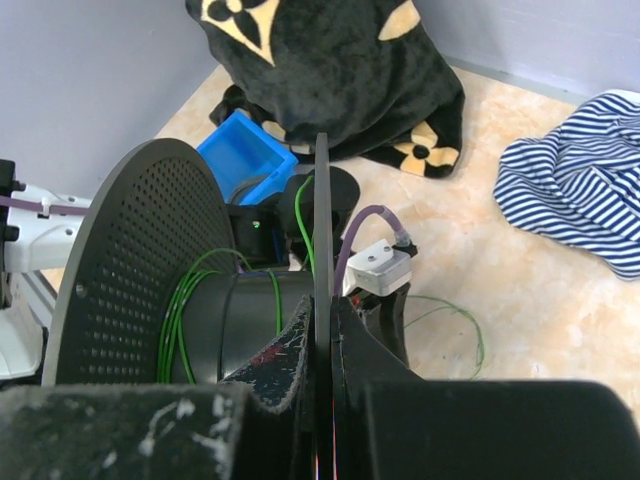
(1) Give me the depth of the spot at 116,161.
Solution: 0.908m
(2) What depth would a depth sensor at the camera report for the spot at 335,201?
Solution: 0.419m
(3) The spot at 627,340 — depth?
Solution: 0.451m
